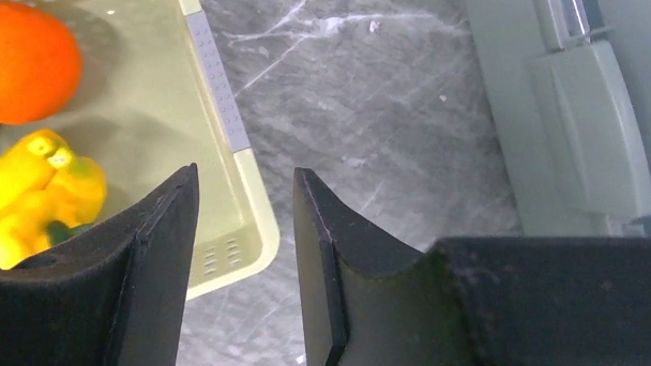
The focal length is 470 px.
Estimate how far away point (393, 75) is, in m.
0.35
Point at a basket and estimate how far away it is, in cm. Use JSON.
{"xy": [214, 79], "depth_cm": 25.3}
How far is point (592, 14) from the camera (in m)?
0.24
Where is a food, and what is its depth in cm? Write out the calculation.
Pixel: (11, 62)
Opposite edges: (10, 2), (10, 124)
Size in the image = 124 - 2 = 122 px
True size ≈ 7.1 cm
Distance from the camera = focal length · true size / size in the image = 470 · 7.1 / 122 = 27.4 cm
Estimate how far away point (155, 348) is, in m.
0.09
